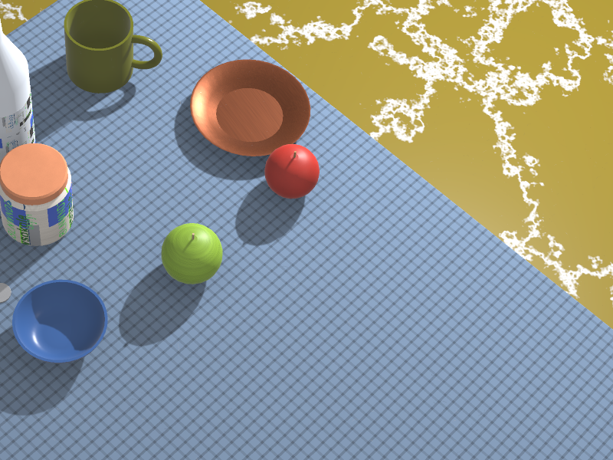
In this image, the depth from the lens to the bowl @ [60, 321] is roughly 1.55m.
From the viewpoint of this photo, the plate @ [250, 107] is 1.73m away.
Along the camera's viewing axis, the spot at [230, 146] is 1.68m out.
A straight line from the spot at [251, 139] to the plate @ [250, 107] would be 0.05m long.
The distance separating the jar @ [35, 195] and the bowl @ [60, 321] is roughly 0.14m.
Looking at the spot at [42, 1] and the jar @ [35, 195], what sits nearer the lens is the jar @ [35, 195].
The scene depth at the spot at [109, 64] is 1.68m.
